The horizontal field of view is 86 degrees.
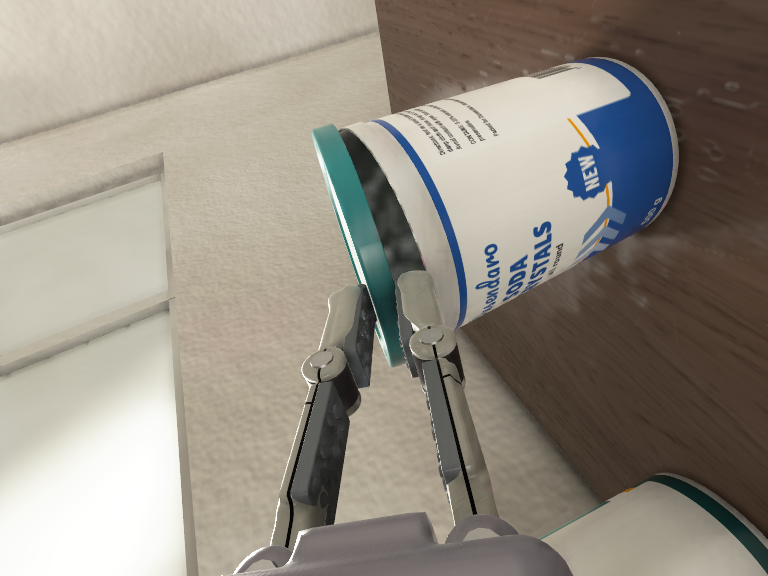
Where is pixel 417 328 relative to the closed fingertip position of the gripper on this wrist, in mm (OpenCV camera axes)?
(9, 0, -19)

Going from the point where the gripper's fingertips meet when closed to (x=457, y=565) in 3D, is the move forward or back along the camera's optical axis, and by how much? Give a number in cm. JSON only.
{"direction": "back", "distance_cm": 8.0}

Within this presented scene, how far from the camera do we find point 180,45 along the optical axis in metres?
1.495

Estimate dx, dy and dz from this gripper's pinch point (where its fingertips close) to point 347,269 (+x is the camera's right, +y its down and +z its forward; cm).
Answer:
(-5.8, -4.1, 51.7)

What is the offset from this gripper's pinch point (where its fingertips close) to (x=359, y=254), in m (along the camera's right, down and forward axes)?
(-0.008, -0.022, 0.004)

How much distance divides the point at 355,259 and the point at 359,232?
66mm

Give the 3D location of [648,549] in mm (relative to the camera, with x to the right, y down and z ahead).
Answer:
(139, 137, 214)

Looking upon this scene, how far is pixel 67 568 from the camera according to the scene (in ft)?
1.473

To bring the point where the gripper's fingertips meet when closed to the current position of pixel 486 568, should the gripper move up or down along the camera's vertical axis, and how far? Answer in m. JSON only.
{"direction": "down", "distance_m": 0.022}

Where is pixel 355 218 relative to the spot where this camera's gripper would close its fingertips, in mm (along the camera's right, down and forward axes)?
(-9, -34, 4)

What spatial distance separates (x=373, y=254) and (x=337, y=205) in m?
0.070

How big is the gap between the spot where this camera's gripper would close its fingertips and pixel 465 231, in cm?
4.5

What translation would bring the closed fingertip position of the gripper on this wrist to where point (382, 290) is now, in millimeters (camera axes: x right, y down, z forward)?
(-1, -11, 8)

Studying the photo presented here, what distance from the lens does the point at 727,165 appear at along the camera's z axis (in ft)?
0.517

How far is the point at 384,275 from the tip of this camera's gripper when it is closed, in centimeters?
1.7

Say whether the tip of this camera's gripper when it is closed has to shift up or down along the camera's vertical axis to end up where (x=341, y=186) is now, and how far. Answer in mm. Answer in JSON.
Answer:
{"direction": "up", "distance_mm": 45}

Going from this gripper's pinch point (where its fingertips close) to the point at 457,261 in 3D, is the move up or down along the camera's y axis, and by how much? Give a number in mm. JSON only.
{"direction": "up", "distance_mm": 21}

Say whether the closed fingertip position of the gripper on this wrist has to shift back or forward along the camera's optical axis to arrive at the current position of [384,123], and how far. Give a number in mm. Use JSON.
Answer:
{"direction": "forward", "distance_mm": 30}

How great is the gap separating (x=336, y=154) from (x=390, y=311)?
0.188 ft

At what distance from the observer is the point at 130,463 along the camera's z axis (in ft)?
1.734
